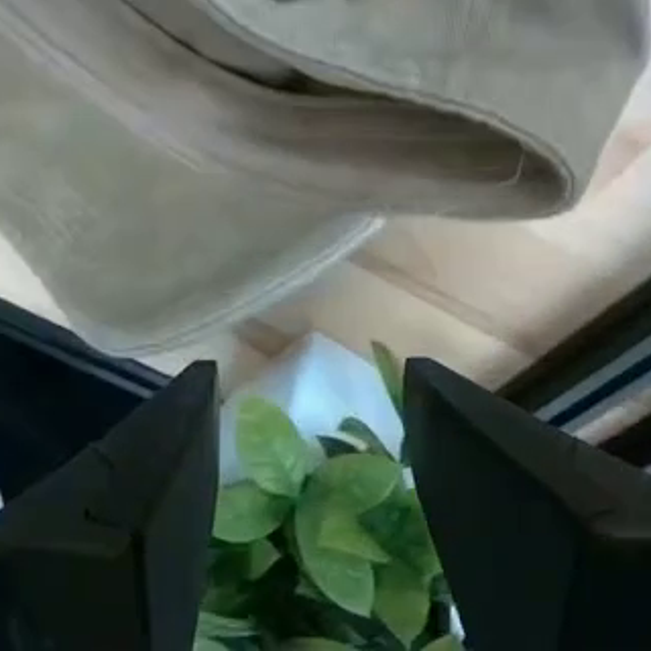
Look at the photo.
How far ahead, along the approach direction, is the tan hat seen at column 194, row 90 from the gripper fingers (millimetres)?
92mm.
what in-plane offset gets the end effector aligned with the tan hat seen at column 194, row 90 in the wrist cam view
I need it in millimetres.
Left 29mm, up 41mm.
